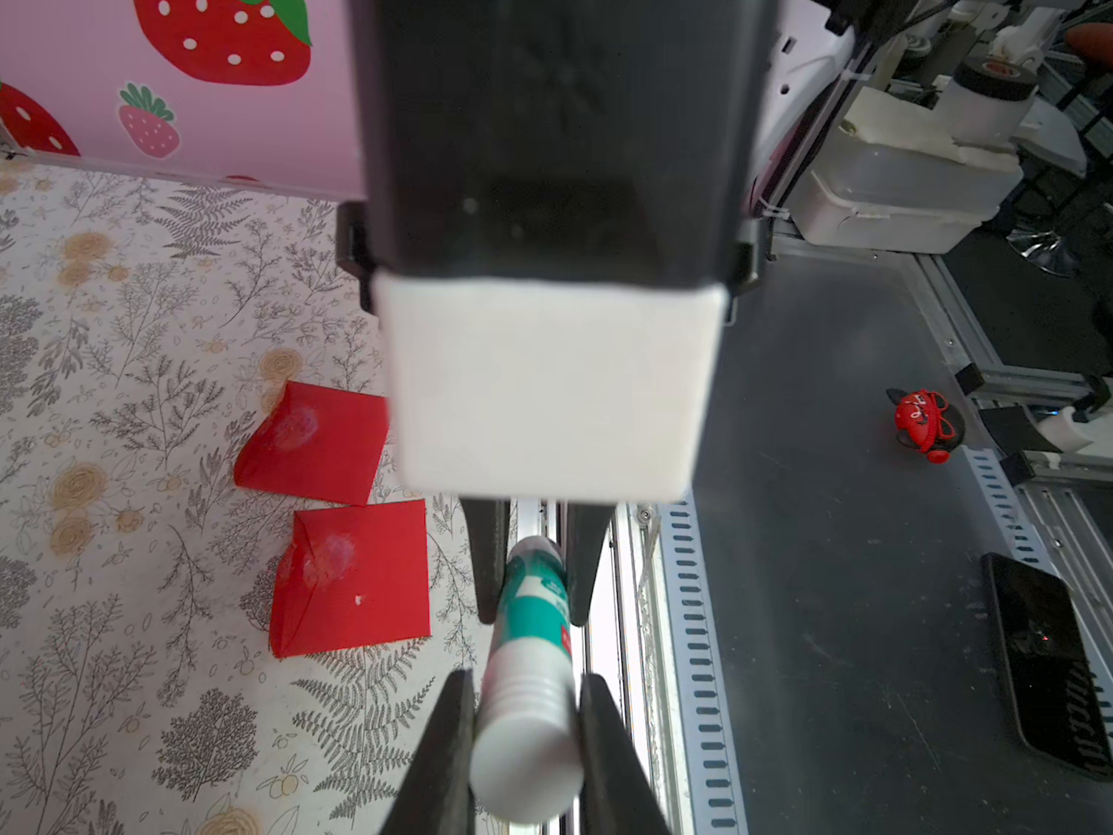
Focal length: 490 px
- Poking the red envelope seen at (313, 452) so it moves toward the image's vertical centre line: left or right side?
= left
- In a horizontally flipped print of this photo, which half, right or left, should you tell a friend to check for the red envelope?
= right
